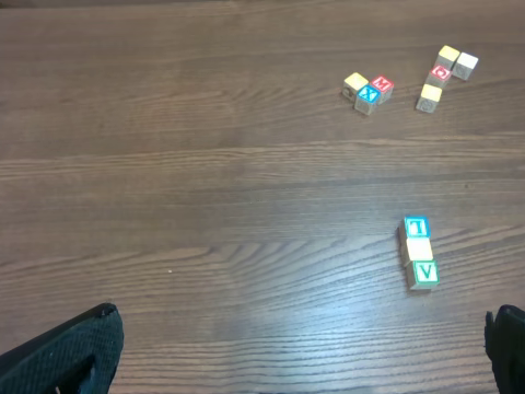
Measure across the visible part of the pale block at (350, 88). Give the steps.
Real span ~ 4.2 cm
Edges: (345, 96), (361, 75)
Span in pixels = sqrt((361 - 345)**2 + (96 - 75)**2) = 26 px
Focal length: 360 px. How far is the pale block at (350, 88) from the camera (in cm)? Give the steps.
Depth = focal length * real span / span in pixels = 360 * 4.2 / 26 = 58.2 cm
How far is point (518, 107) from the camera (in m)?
0.61
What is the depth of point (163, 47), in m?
0.66
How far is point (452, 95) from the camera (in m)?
0.62
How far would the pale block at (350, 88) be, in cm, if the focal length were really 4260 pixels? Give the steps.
Depth = focal length * real span / span in pixels = 4260 * 4.2 / 26 = 688.2 cm
